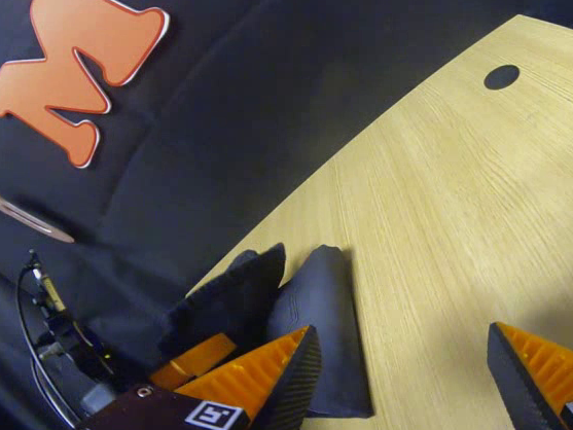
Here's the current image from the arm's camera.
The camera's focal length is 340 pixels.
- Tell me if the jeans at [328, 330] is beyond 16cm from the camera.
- Yep.
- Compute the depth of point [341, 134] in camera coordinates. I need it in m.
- Looks like 0.584m.
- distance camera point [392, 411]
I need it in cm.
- Roughly 25.7cm.
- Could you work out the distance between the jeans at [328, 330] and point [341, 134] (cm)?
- Close to 40.2cm.
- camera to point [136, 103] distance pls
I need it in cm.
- Approximately 50.2cm.
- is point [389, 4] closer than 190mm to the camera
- Nope.
